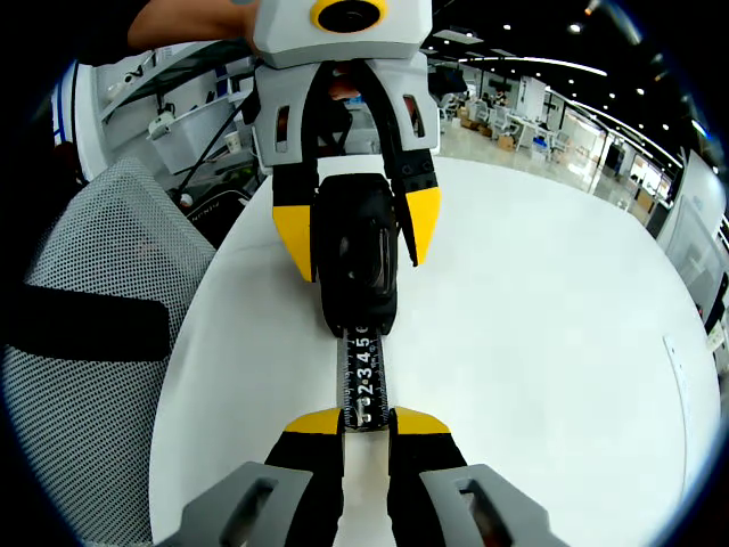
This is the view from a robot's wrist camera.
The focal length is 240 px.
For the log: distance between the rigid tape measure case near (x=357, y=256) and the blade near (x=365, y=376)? roughly 6.6 centimeters
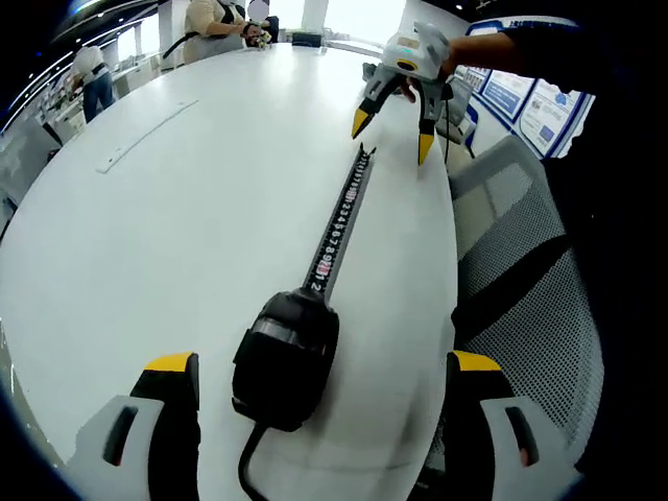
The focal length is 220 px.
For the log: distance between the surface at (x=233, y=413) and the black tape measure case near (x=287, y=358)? roughly 11.4 centimeters
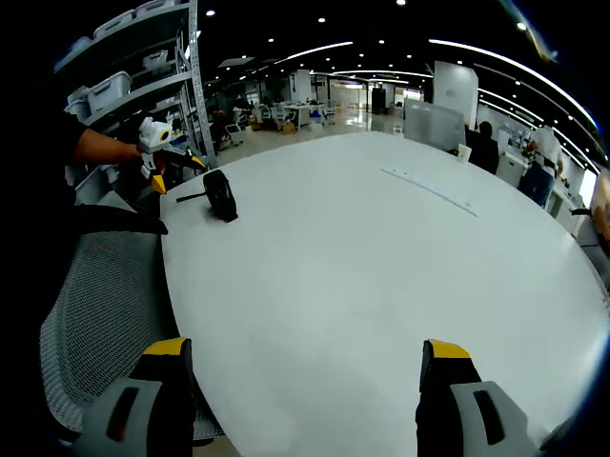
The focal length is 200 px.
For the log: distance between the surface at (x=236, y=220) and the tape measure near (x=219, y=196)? roughly 6.0 centimeters
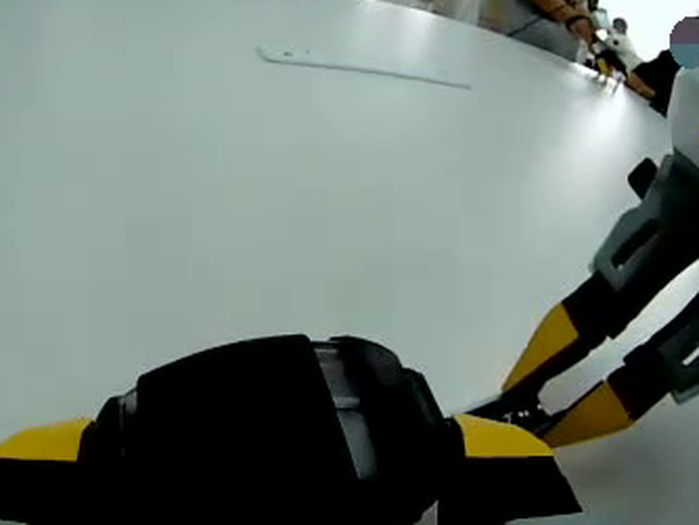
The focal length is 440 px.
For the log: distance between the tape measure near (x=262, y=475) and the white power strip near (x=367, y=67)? roughly 54.9 centimeters
